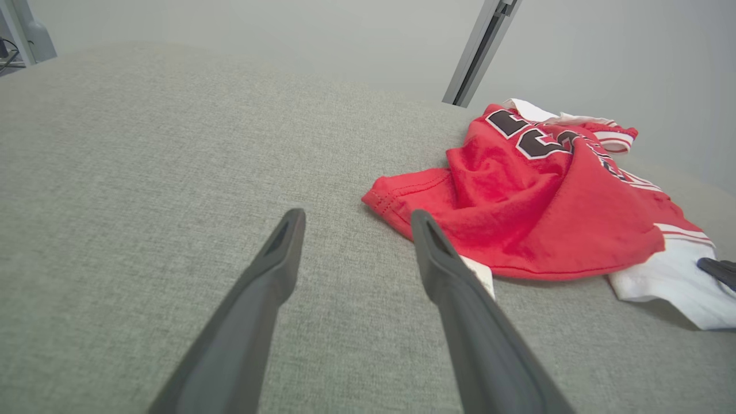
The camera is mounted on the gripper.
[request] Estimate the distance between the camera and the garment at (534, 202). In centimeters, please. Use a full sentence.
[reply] The distance from the camera to the garment at (534, 202) is 19.2 cm.
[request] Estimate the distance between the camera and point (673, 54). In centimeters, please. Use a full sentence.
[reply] The distance from the camera to point (673, 54) is 60.2 cm.
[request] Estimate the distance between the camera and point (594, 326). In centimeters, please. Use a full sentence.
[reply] The distance from the camera to point (594, 326) is 16.4 cm.
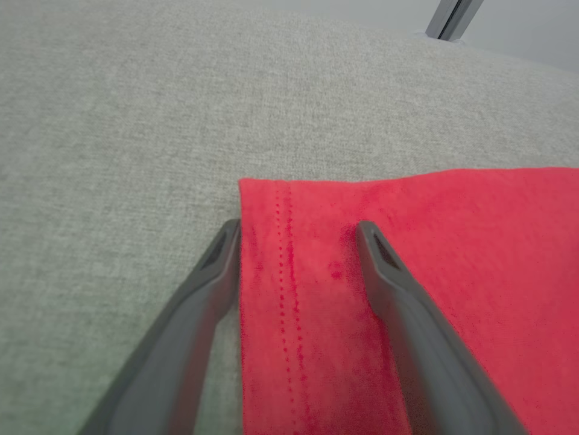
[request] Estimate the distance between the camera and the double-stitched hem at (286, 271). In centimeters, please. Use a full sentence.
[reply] The distance from the camera to the double-stitched hem at (286, 271) is 10.0 cm.
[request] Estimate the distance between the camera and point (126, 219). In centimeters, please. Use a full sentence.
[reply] The distance from the camera to point (126, 219) is 10.7 cm.
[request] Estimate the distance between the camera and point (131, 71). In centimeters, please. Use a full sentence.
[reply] The distance from the camera to point (131, 71) is 15.1 cm.
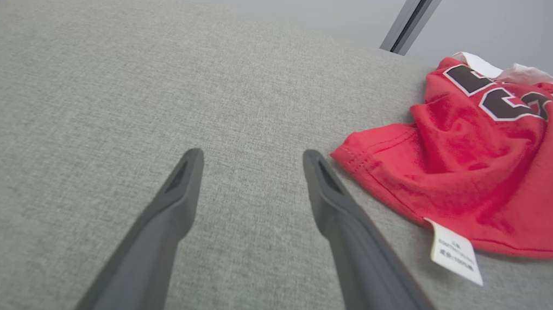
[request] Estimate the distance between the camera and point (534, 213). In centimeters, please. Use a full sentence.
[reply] The distance from the camera to point (534, 213) is 17.0 cm.
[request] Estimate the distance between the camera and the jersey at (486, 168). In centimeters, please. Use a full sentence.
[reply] The distance from the camera to the jersey at (486, 168) is 17.3 cm.
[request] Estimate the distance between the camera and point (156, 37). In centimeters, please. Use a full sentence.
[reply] The distance from the camera to point (156, 37) is 23.2 cm.
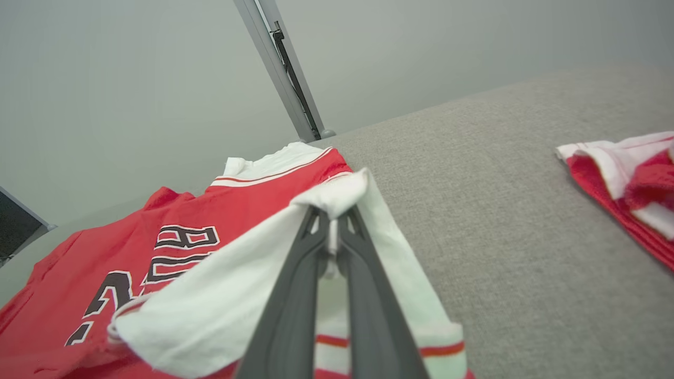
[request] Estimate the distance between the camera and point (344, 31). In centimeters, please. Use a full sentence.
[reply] The distance from the camera to point (344, 31) is 53.2 cm.
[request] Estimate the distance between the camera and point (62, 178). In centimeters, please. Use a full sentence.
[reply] The distance from the camera to point (62, 178) is 74.7 cm.
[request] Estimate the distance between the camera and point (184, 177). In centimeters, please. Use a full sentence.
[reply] The distance from the camera to point (184, 177) is 74.4 cm.
